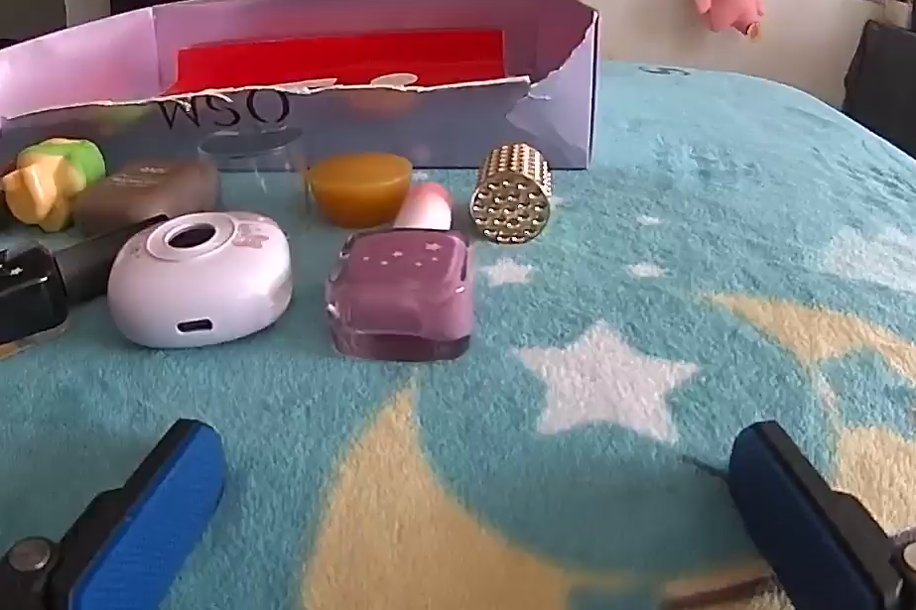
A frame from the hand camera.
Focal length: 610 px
Measure the width of the mauve square bottle at [401, 303] from the image. Answer in a sentence.
Answer: The real width of the mauve square bottle at [401, 303] is roughly 3.4 cm.
Say the depth of the lilac cardboard box at [97, 78]. Answer in a sentence.
Answer: The estimated depth of the lilac cardboard box at [97, 78] from the camera is 34.3 cm.
Compute the depth of the gold studded cylinder at [511, 204] in camera coordinates. Answer in a sentence.
Answer: From where the picture was taken, the gold studded cylinder at [511, 204] is about 18.9 cm away.
